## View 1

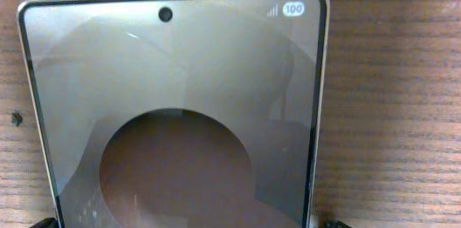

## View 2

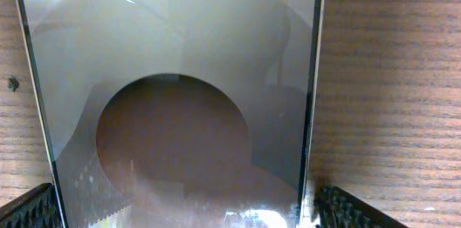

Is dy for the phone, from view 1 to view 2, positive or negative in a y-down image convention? Negative.
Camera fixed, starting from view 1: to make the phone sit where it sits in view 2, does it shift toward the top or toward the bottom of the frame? Toward the top.
